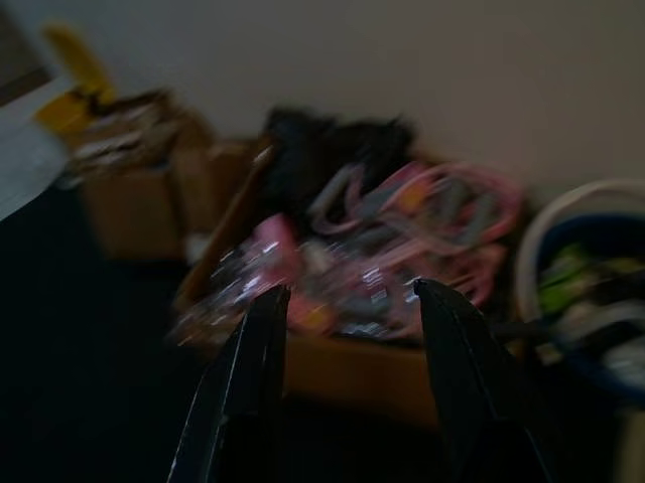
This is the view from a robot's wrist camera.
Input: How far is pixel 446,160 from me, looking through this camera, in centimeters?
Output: About 76.9 centimeters
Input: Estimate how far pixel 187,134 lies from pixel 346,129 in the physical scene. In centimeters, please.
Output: About 46.9 centimeters
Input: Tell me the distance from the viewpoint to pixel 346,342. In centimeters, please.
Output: About 56.6 centimeters
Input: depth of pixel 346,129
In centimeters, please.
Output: About 76.5 centimeters
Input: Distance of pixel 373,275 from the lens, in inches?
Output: About 24.0 inches
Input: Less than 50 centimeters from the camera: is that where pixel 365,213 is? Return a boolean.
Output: False
